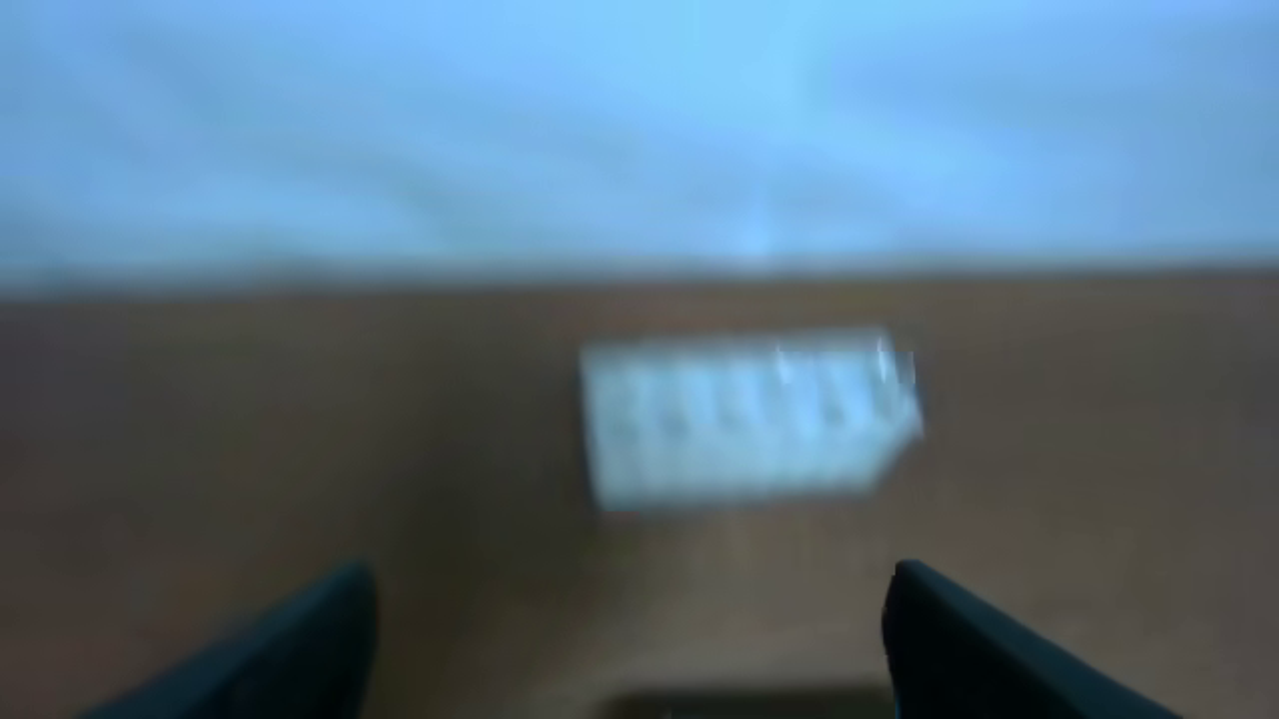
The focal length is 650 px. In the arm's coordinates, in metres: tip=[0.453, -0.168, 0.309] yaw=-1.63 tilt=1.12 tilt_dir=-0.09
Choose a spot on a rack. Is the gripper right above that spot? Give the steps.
Rack: pixel (750, 416)
Going straight down, the gripper lands: below the picture
Error right in the picture ≈ 0.068 m
Error up in the picture ≈ 0.173 m
Picture right, in the arm's axes = (cos(yaw), sin(yaw)) = (cos(-1.63), sin(-1.63)) = (-0.059, -0.998)
Picture up, in the arm's axes = (-sin(yaw), cos(yaw)) = (0.998, -0.059)
Move = error right × picture right + error up × picture up = 0.068 × (-0.059, -0.998) + 0.173 × (0.998, -0.059) = (0.169, -0.078) m
Goal = tip + move = (0.453, -0.168) + (0.169, -0.078) = (0.622, -0.246) m
Distance to move = √(0.169² + (-0.078)²) = 0.186 m
Lined up (within 0.02 m)? 0.186 ≥ 0.02, so no
